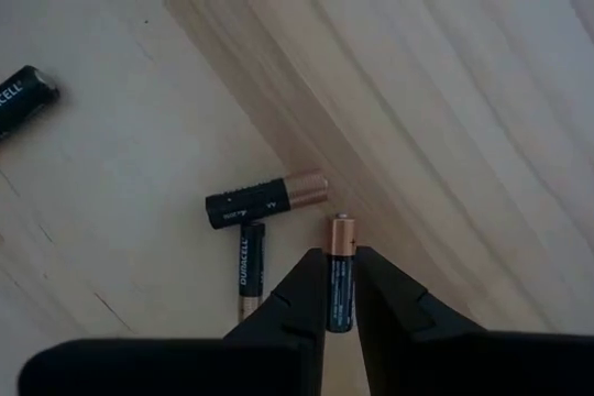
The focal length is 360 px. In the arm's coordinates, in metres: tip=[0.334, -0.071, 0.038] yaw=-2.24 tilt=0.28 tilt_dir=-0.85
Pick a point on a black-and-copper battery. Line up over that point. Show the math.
Black-and-copper battery: at (13, 102)
Going straight down, the gripper lands at: (314, 234)
Error right in the picture ≈ -0.114 m
Error up in the picture ≈ 0.052 m
Picture right, in the arm's axes = (cos(yaw), sin(yaw)) = (cos(-2.24), sin(-2.24)) = (-0.620, -0.784)
Picture up, in the arm's axes = (-sin(yaw), cos(yaw)) = (0.784, -0.620)
Move = error right × picture right + error up × picture up = -0.114 × (-0.620, -0.784) + 0.052 × (0.784, -0.620) = (0.111, 0.057) m
New position = tip + move = (0.334, -0.071) + (0.111, 0.057) = (0.445, -0.014) m
Length of the move = √(0.111² + 0.057²) = 0.125 m
Already lined up (within 0.02 m)? 0.125 ≥ 0.02, so no
